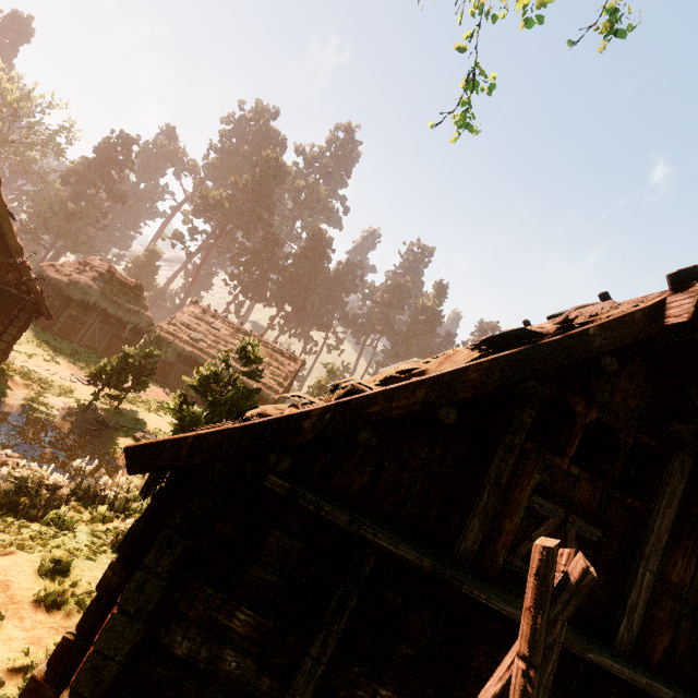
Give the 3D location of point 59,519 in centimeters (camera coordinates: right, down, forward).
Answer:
(-664, 392, 801)

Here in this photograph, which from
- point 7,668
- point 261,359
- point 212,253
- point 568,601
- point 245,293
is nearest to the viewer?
point 568,601

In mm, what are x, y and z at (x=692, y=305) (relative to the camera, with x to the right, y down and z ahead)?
(3770, -473, 3836)

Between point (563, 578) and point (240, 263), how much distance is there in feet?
192

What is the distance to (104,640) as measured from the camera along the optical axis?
303 centimetres

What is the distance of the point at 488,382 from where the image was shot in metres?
3.78

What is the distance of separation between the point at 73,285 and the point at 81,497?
21.2 m

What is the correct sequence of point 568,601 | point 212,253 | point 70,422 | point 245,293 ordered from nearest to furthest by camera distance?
point 568,601, point 70,422, point 245,293, point 212,253

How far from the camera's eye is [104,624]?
121 inches

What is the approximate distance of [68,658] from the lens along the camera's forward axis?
127 inches

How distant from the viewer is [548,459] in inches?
167

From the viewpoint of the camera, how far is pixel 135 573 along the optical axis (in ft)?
10.2

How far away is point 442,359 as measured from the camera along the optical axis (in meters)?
4.48

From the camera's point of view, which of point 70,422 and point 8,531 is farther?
point 70,422

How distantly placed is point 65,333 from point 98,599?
95.9 feet

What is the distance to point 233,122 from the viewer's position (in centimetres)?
7806

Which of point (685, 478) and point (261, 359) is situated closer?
point (685, 478)

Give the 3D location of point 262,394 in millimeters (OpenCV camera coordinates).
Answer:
(-7469, 3899, 30062)

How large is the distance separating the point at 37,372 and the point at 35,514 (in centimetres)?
1338

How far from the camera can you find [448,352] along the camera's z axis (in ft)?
14.9

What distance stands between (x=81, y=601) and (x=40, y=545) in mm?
1931

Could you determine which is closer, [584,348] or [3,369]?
[584,348]

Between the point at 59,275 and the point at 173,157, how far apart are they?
2380 inches
